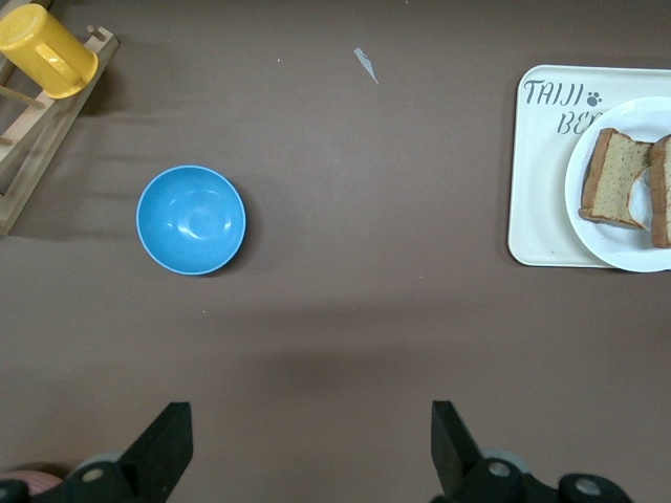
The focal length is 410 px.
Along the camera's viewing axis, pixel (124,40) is 53 centimetres out.
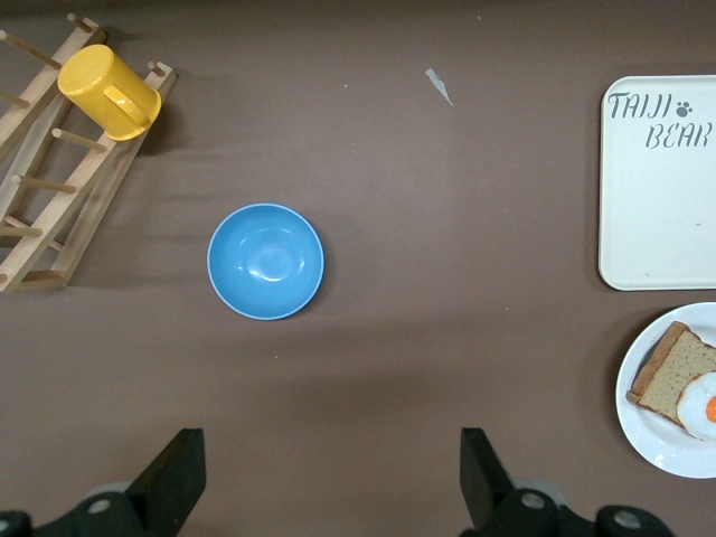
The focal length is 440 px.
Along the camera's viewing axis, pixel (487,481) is 12 centimetres out.
